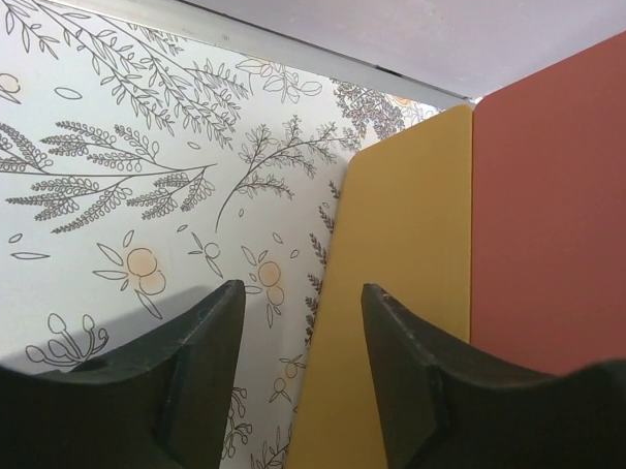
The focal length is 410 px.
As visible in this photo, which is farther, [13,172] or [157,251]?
[157,251]

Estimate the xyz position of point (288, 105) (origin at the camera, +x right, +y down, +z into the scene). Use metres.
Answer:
(-0.013, -0.068, 0.215)

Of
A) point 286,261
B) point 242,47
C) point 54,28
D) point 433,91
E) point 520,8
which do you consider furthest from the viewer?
point 433,91

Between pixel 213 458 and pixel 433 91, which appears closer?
pixel 213 458

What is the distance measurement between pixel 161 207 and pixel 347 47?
203mm

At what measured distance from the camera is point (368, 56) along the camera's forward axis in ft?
1.023

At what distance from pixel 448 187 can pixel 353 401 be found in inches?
3.46

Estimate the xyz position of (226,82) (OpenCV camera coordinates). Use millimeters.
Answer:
(-40, -70, 187)

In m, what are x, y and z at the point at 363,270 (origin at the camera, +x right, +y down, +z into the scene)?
(0.022, 0.016, 0.177)

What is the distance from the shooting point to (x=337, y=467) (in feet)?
0.464

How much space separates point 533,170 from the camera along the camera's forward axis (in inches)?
5.12

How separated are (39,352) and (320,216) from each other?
138mm

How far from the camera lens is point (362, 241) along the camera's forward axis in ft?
0.609

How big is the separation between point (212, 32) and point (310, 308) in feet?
0.491

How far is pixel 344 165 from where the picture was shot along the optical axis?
24.0 cm

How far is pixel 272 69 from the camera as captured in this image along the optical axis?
0.212 m

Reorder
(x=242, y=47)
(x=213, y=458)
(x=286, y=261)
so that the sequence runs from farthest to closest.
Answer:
(x=242, y=47) > (x=286, y=261) > (x=213, y=458)

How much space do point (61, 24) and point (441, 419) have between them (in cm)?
16.5

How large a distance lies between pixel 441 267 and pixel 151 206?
0.349 feet

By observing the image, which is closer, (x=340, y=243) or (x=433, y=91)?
(x=340, y=243)

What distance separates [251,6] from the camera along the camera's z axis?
0.718 ft

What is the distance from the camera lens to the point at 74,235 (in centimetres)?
12.5

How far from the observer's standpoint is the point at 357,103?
267 millimetres
